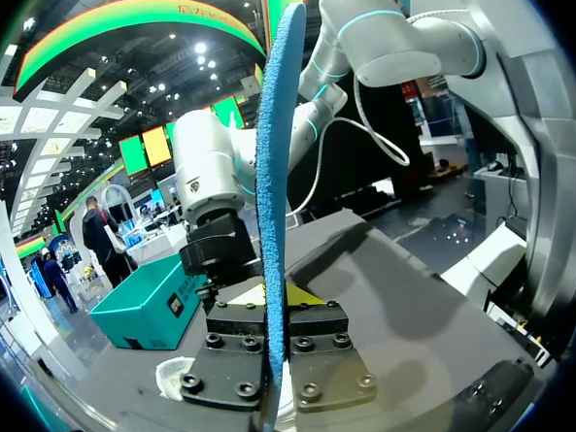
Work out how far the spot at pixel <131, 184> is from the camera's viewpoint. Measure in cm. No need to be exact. 548 cm or so.
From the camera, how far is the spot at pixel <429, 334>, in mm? Approximately 224 mm.
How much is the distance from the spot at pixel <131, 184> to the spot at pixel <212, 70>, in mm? Estimated: 4621 mm.
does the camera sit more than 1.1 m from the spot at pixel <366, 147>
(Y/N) Y
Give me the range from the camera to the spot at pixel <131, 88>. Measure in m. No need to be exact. The camera is 3.79 m from the spot at pixel <131, 88>.
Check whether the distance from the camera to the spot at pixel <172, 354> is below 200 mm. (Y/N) N
